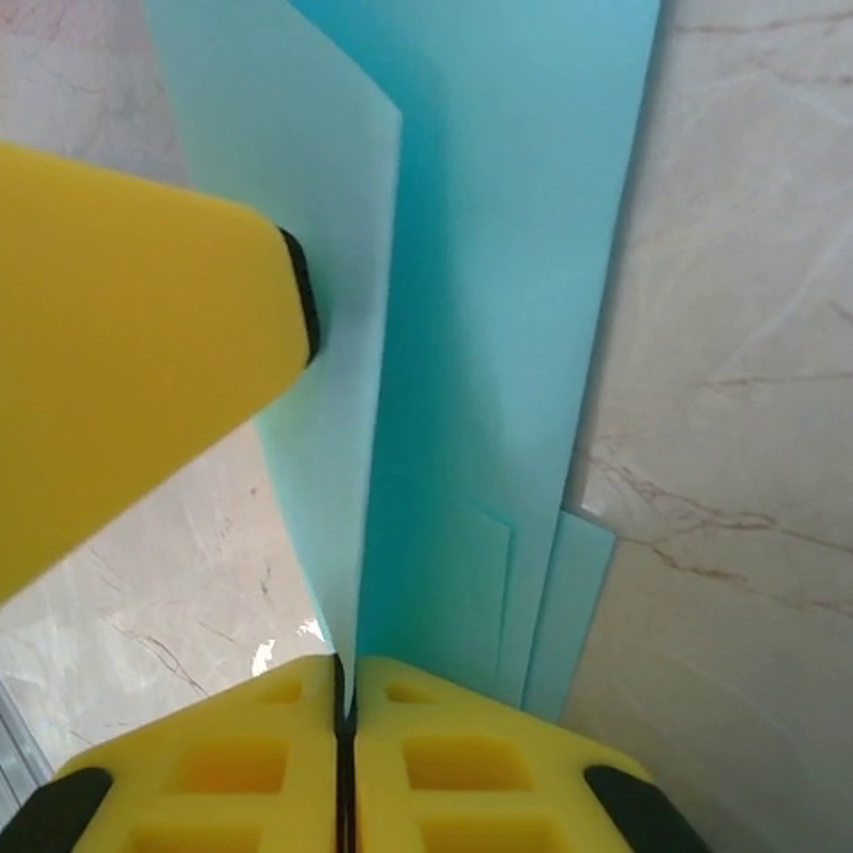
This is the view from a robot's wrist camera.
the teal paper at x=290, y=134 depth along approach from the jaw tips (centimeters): 3.7
